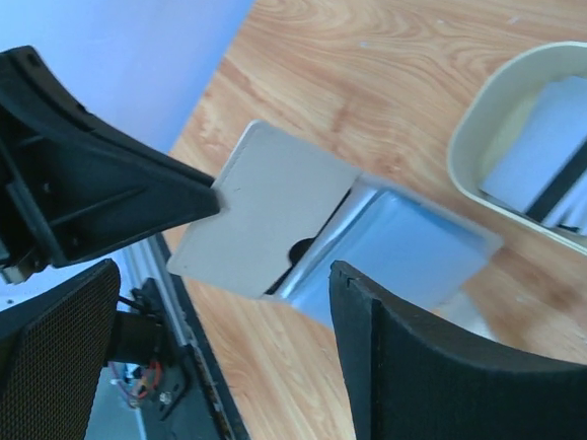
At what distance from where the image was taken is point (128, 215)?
8.16 inches

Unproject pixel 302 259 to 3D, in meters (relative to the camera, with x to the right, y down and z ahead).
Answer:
(0.004, 0.020, 0.233)

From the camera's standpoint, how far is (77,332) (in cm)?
10.5

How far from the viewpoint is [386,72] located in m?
0.418

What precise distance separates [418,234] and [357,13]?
34.2 cm

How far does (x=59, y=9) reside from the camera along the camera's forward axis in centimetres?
56.7

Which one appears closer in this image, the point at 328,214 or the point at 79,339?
the point at 79,339

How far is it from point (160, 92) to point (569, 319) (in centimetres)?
62.1

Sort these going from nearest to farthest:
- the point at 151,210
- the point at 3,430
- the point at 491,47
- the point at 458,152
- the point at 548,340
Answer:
the point at 3,430 < the point at 151,210 < the point at 548,340 < the point at 458,152 < the point at 491,47

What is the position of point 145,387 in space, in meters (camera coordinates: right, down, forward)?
(-0.187, 0.212, 0.534)

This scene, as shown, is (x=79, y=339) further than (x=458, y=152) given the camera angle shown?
No

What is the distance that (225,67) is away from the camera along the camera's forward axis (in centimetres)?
66.0

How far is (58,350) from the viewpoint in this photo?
0.094 meters

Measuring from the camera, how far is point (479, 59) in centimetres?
35.3

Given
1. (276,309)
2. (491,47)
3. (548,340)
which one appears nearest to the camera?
(548,340)

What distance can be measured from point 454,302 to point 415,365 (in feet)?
0.815

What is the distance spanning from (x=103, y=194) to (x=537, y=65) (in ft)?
0.880

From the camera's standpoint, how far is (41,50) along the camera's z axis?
0.582 m

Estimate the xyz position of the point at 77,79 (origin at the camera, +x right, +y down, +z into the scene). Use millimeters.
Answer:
(-328, -214, 623)

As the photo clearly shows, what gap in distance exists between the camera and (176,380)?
0.499 m

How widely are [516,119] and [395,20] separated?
0.179 m

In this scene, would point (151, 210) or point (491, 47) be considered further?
point (491, 47)

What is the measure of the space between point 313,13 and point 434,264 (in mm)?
410
